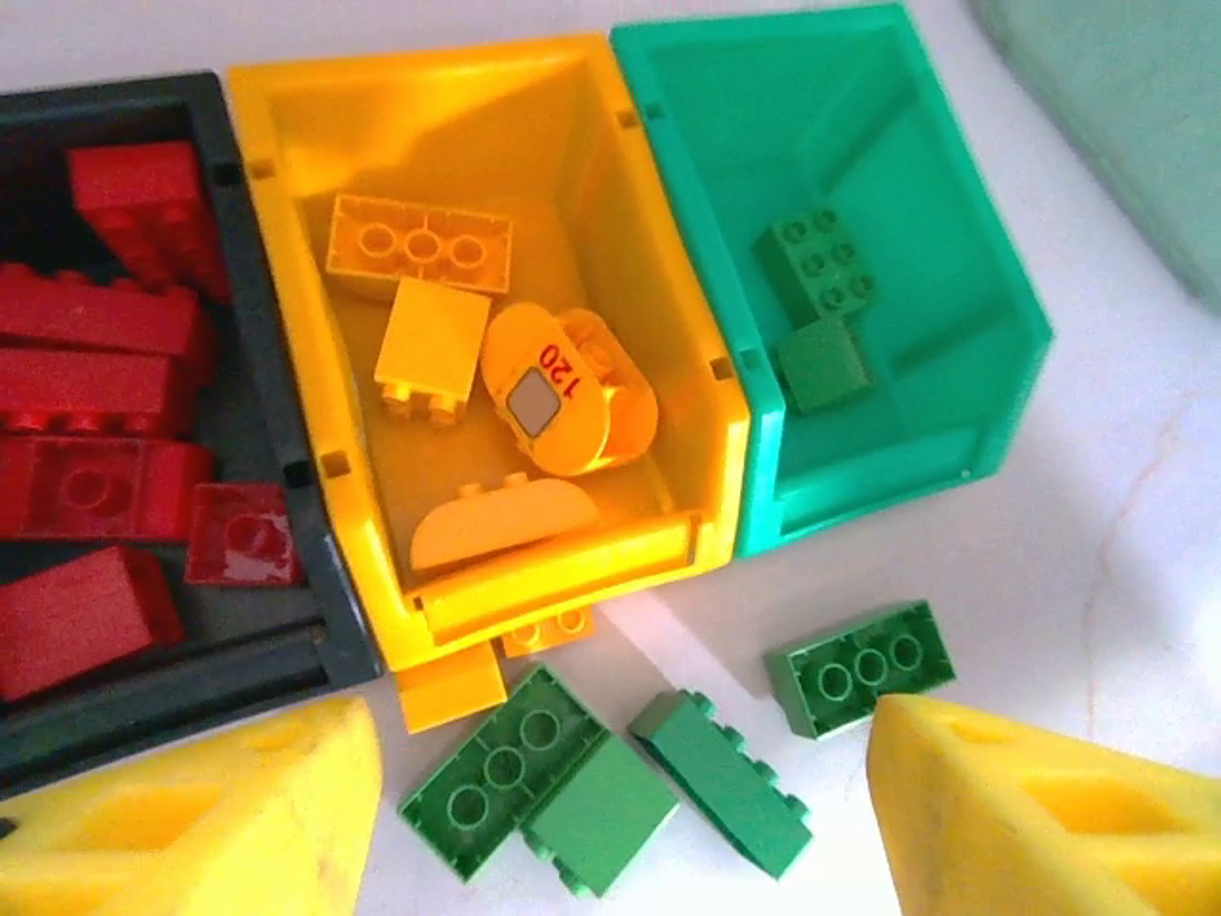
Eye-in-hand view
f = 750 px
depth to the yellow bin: 269 mm
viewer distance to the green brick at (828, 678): 280 mm
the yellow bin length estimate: 182 mm
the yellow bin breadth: 119 mm
